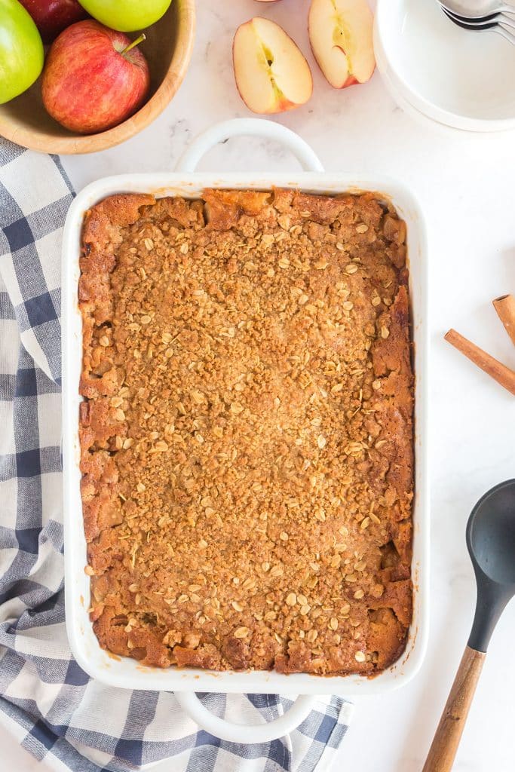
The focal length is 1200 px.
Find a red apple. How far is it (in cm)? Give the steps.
Location: (93, 78)
Edge pixels: (70, 130), (114, 32)
Span in pixels = √((114 - 70)² + (130 - 32)²) = 107 px
Physical span ≈ 7.3 cm
Depth = focal length × physical span / span in pixels = 1200 × 7.3 / 107 = 81.9 cm
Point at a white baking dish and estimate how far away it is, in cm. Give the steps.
Location: (72, 471)
Edge pixels: (229, 735), (243, 119)
Span in pixels = √((243 - 229)² + (735 - 119)²) = 616 px
Physical span ≈ 41.3 cm
Depth = focal length × physical span / span in pixels = 1200 × 41.3 / 616 = 80.5 cm
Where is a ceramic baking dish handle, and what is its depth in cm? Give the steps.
Location: (248, 130)
Edge pixels: (192, 141), (307, 142)
Span in pixels = √((307 - 192)² + (142 - 141)²) = 115 px
Physical span ≈ 7.6 cm
Depth = focal length × physical span / span in pixels = 1200 × 7.6 / 115 = 79.3 cm
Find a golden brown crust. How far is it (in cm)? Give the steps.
Location: (249, 429)
Edge pixels: (237, 194), (261, 665)
Span in pixels = √((261 - 237)² + (665 - 194)²) = 472 px
Physical span ≈ 32.0 cm
Depth = focal length × physical span / span in pixels = 1200 × 32.0 / 472 = 81.4 cm
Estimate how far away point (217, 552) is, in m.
0.813
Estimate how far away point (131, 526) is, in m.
0.816
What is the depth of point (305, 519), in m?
0.808
